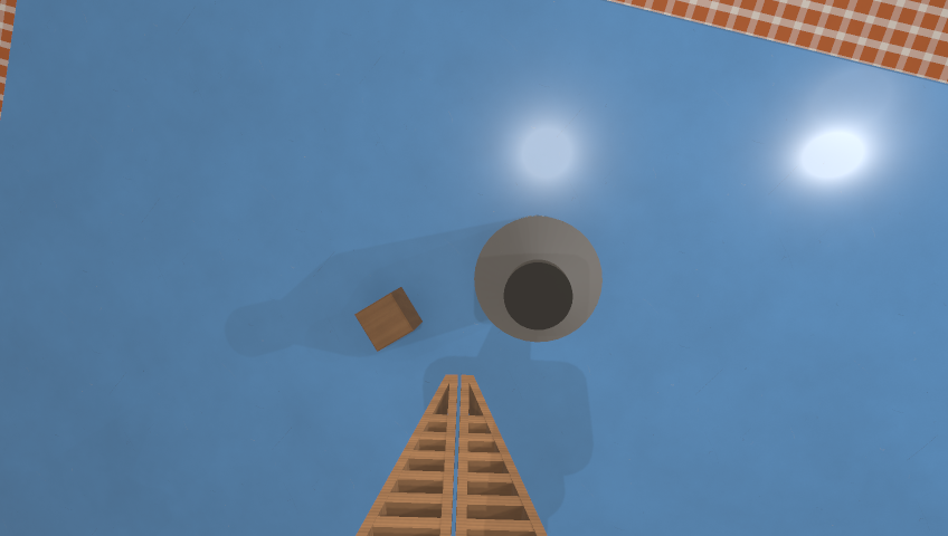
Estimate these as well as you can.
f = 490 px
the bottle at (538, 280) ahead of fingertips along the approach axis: 0.09 m
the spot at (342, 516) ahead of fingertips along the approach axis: 0.13 m
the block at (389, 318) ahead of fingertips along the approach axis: 0.19 m
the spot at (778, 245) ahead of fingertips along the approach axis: 0.22 m
